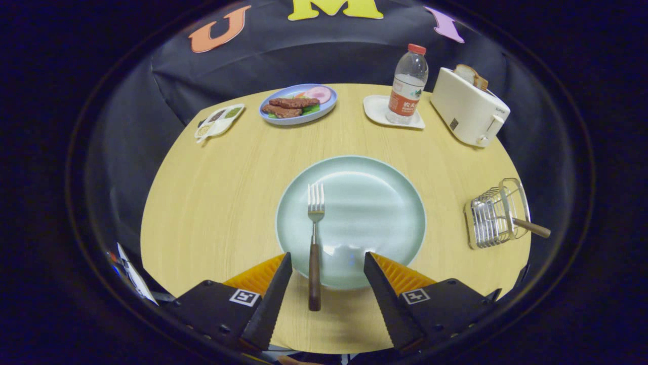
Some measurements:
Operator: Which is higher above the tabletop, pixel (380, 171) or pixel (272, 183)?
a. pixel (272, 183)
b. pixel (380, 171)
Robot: b
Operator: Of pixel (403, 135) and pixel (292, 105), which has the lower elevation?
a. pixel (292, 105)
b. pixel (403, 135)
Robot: b
